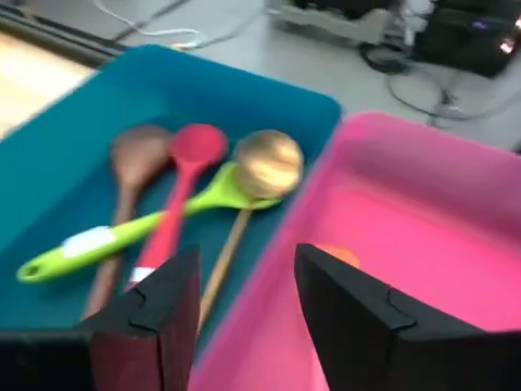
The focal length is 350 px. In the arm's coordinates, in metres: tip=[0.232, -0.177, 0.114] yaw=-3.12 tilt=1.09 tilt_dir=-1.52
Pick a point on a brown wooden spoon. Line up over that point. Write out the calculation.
Brown wooden spoon: at (140, 156)
Spot straight below the gripper: (243, 369)
Offset right in the picture ≈ -0.075 m
Offset up in the picture ≈ 0.155 m
Picture right, in the arm's axes = (cos(yaw), sin(yaw)) = (cos(-3.12), sin(-3.12)) = (-1.000, -0.022)
Picture up, in the arm's axes = (-sin(yaw), cos(yaw)) = (0.022, -1.000)
Move = offset right * picture right + offset up * picture up = -0.075 * (-1.000, -0.022) + 0.155 * (0.022, -1.000) = (0.078, -0.153) m
Goal = tip + move = (0.232, -0.177) + (0.078, -0.153) = (0.310, -0.330) m
Distance to move = sqrt(0.078^2 + (-0.153)^2) = 0.172 m
Already lined up (within 0.02 m)? 0.172 >= 0.02, so no
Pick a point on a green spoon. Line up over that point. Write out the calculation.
Green spoon: at (92, 244)
Spot straight below the gripper: (243, 369)
Offset right in the picture ≈ -0.094 m
Offset up in the picture ≈ 0.069 m
Picture right, in the arm's axes = (cos(yaw), sin(yaw)) = (cos(-3.12), sin(-3.12)) = (-1.000, -0.022)
Picture up, in the arm's axes = (-sin(yaw), cos(yaw)) = (0.022, -1.000)
Move = offset right * picture right + offset up * picture up = -0.094 * (-1.000, -0.022) + 0.069 * (0.022, -1.000) = (0.096, -0.067) m
Goal = tip + move = (0.232, -0.177) + (0.096, -0.067) = (0.328, -0.244) m
Distance to move = sqrt(0.096^2 + (-0.067)^2) = 0.117 m
Already lined up (within 0.02 m)? 0.117 >= 0.02, so no
